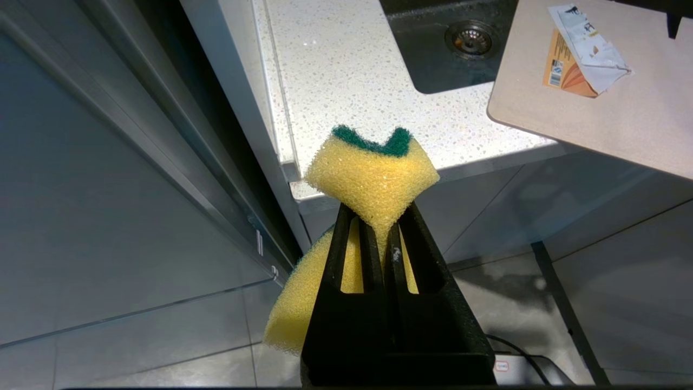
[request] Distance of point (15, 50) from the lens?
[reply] About 13.5cm.
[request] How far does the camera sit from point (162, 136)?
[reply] About 21.4cm.
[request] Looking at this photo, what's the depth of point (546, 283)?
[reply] About 116.4cm.
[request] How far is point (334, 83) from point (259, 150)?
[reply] About 16.8cm.
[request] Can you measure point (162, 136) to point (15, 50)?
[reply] About 8.3cm.
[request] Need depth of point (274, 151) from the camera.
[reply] About 30.1cm.
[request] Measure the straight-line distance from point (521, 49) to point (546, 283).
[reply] About 96.7cm.
